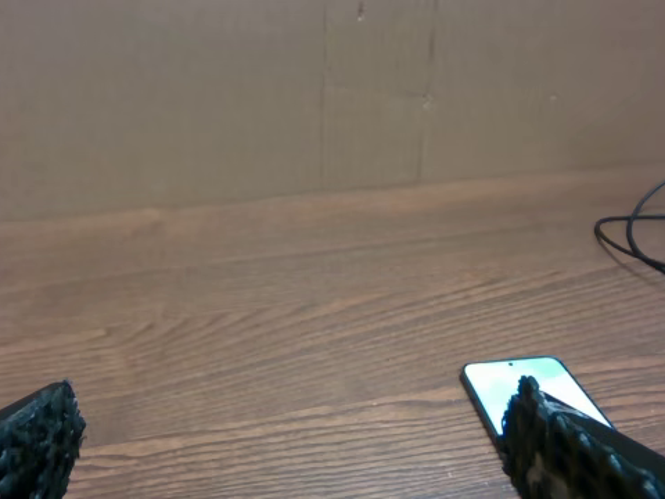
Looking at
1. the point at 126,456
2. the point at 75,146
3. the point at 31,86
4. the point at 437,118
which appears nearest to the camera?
the point at 126,456

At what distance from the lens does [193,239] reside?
51.8 centimetres

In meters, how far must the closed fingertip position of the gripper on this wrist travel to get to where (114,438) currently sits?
0.245

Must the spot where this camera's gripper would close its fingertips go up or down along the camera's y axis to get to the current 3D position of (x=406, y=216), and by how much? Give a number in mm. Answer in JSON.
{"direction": "up", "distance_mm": 75}

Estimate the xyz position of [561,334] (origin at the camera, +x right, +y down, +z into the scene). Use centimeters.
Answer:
(18.8, 7.0, 38.3)

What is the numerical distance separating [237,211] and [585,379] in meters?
0.422

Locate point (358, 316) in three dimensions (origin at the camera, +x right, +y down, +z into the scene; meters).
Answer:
(0.021, 0.059, 0.396)

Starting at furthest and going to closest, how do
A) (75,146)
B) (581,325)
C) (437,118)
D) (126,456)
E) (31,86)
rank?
(437,118)
(75,146)
(31,86)
(581,325)
(126,456)

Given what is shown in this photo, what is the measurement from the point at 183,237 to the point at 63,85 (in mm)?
228

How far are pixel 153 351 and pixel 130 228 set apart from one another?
24.4 cm

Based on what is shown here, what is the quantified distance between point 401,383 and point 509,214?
339 mm

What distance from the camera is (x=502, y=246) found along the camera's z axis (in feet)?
1.679

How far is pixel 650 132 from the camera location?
0.733m

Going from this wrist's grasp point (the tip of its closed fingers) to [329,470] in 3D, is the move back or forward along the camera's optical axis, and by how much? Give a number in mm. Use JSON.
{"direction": "forward", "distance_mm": 172}

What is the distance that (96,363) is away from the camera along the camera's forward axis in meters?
0.337

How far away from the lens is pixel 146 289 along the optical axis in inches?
16.83

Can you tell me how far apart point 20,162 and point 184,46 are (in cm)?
25.0

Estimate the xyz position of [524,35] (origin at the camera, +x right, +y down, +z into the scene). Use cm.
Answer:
(25.4, -28.5, 61.4)

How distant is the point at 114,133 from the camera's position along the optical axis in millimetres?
541

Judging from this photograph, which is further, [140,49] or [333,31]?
[333,31]

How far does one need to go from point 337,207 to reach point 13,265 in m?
0.383

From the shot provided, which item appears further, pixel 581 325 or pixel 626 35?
pixel 626 35

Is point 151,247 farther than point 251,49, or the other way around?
point 251,49

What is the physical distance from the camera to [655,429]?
30.2cm

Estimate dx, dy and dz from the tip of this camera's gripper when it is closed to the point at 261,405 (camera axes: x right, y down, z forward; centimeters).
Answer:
(-4.2, 7.4, 21.3)

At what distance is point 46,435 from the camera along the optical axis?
8.0 cm

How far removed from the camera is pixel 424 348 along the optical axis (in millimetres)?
362
